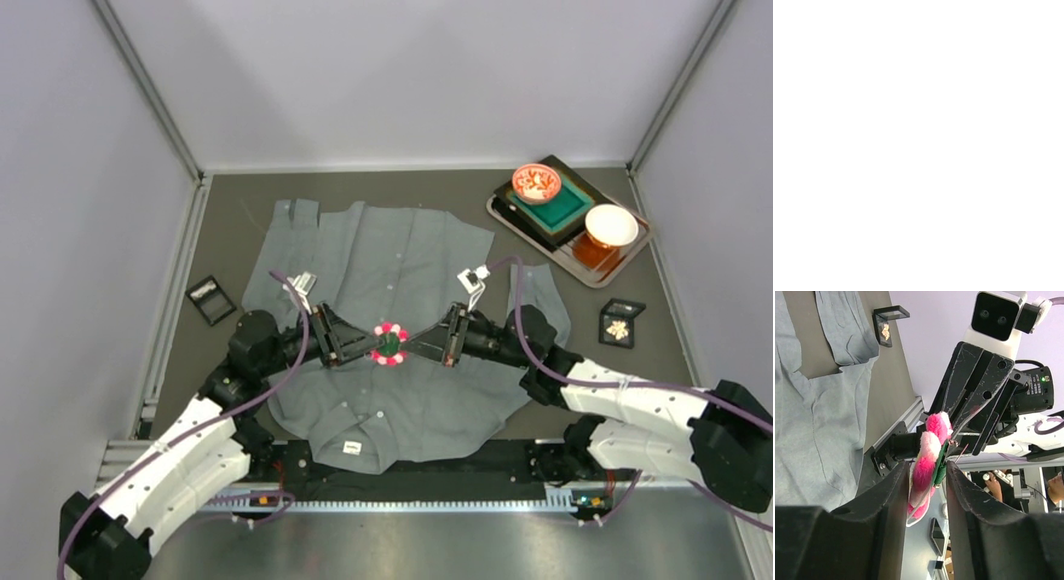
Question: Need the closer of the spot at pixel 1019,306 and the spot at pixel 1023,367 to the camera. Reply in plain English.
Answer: the spot at pixel 1019,306

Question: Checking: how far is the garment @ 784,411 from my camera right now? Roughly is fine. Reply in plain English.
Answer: The garment @ 784,411 sits about 30 cm away.

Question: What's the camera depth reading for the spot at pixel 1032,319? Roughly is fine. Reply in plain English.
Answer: 21 cm or so.

